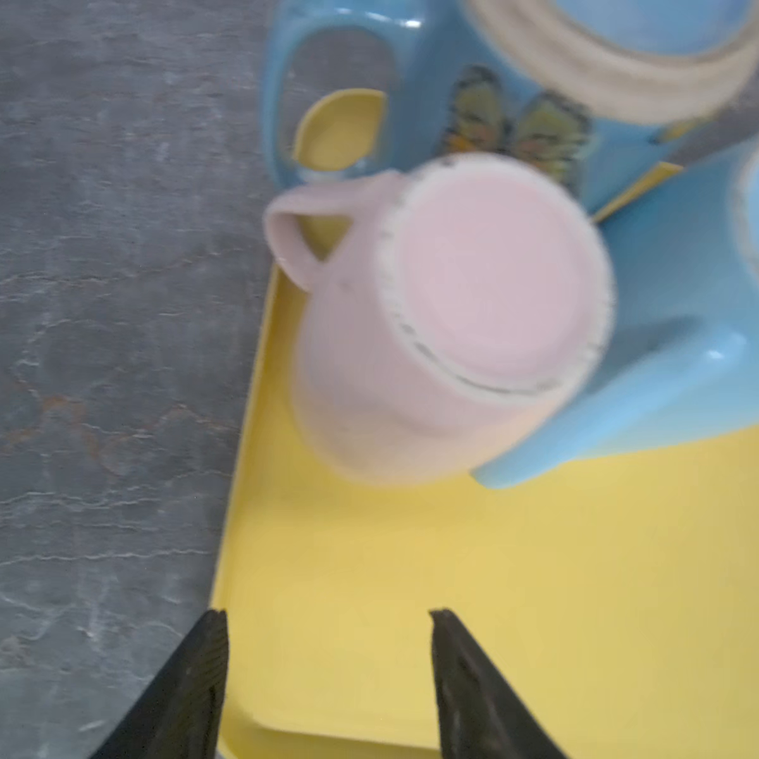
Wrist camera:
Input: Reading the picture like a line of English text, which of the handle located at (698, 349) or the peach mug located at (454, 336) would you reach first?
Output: the peach mug
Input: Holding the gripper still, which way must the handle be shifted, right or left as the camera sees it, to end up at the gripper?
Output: left
